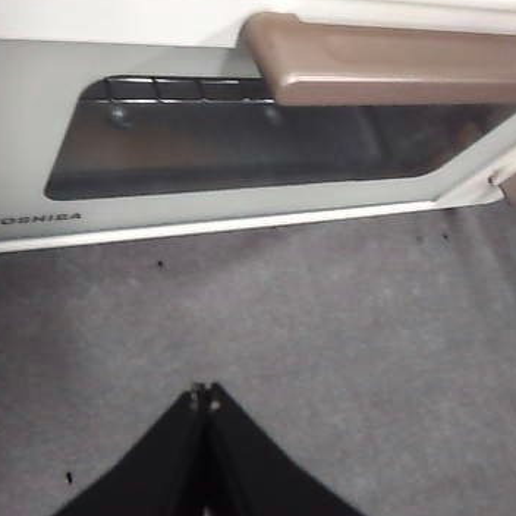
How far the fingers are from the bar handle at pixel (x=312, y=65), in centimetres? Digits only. 11.9
